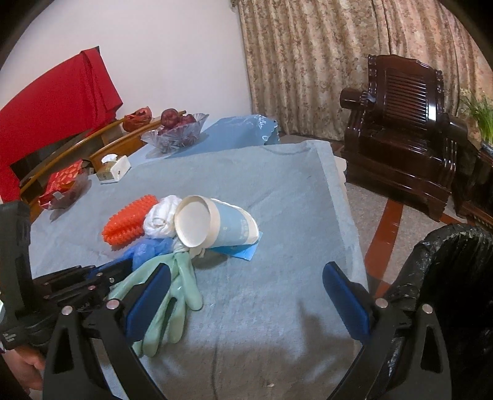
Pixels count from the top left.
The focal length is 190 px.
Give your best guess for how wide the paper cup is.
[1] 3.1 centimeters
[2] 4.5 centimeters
2
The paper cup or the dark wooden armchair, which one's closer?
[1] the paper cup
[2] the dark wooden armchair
1
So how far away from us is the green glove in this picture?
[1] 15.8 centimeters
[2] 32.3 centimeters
1
